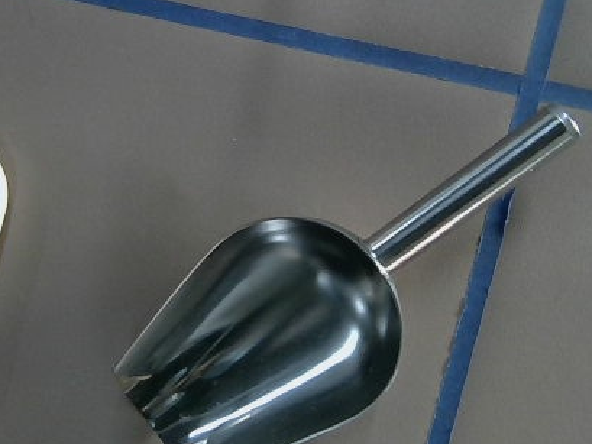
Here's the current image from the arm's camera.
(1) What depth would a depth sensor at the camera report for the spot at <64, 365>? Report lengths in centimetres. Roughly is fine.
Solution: 35 centimetres
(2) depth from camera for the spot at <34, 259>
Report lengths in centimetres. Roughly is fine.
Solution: 35 centimetres
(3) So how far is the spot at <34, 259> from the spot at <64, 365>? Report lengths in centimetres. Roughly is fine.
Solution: 6 centimetres
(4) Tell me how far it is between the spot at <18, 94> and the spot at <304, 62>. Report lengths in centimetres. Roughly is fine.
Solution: 15 centimetres
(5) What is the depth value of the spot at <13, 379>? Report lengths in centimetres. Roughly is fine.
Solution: 35 centimetres
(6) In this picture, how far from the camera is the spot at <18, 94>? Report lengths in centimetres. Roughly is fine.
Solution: 35 centimetres
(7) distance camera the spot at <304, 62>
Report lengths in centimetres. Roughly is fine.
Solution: 33 centimetres
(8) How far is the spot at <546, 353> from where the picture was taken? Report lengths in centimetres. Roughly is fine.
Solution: 33 centimetres
